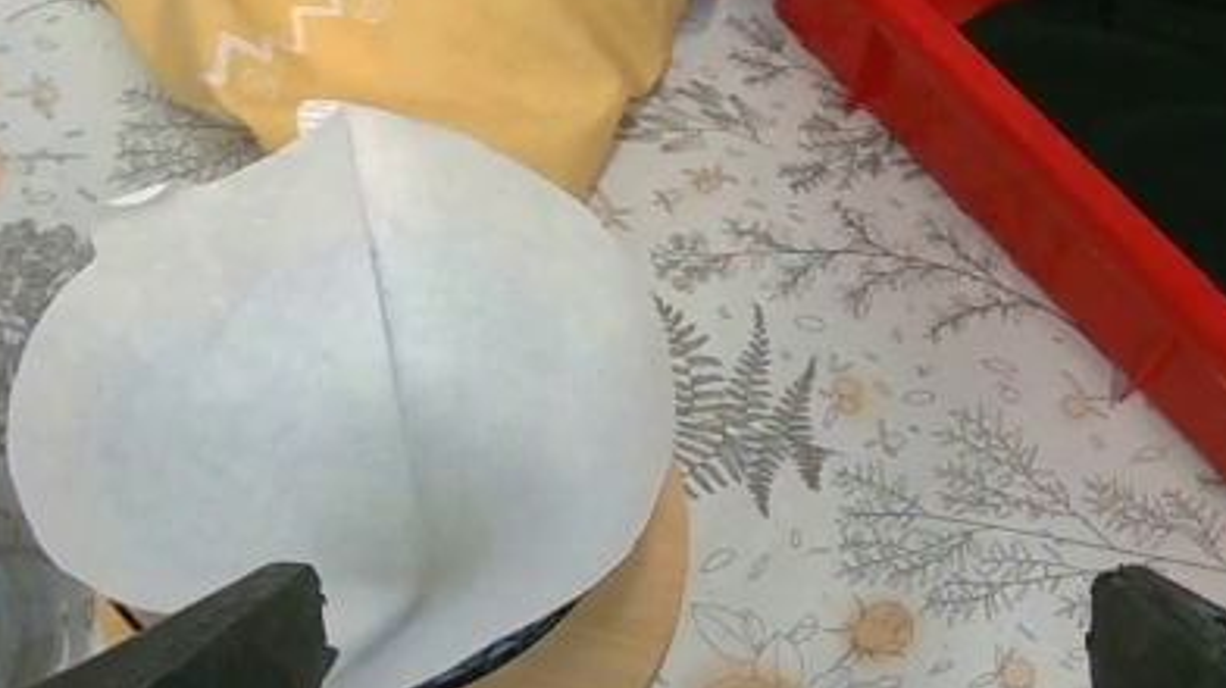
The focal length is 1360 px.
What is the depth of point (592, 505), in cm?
20.8
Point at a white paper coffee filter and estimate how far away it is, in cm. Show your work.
Pixel: (342, 379)
Endpoints: (95, 262), (629, 549)
Size in the image = sqrt((629 - 95)^2 + (549 - 262)^2) = 606 px
Real size ≈ 9.8 cm
Distance from the camera = focal length * real size / size in the image = 1360 * 9.8 / 606 = 22.0 cm
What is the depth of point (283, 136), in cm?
41.2
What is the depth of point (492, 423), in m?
0.211
